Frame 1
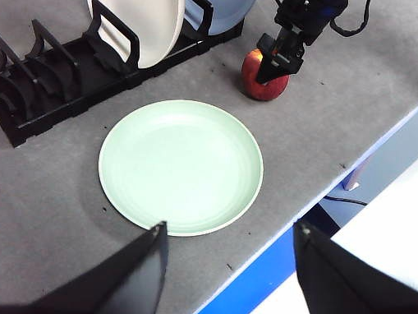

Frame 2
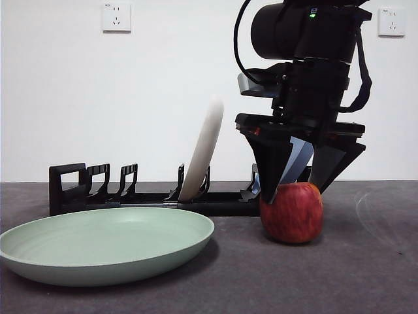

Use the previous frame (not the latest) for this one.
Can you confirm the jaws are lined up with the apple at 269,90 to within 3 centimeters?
No.
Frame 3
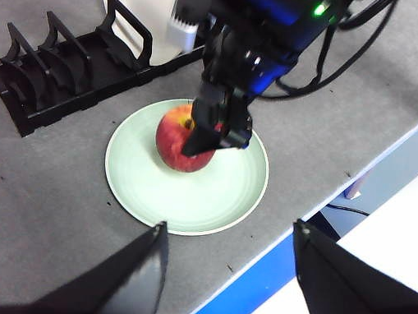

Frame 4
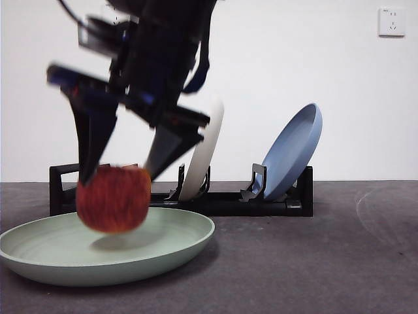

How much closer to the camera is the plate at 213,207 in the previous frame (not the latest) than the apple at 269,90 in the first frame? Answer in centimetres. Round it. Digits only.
10
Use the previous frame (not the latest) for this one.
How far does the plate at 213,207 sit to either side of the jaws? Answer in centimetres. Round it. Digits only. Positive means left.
+2
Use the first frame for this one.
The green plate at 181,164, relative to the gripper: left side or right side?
left
